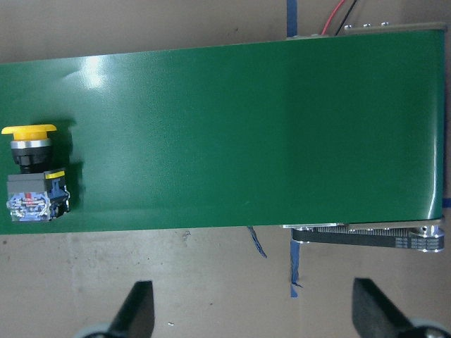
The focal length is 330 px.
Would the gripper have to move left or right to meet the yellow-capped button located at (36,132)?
Hmm, left.
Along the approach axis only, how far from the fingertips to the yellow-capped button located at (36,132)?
11.9 centimetres.
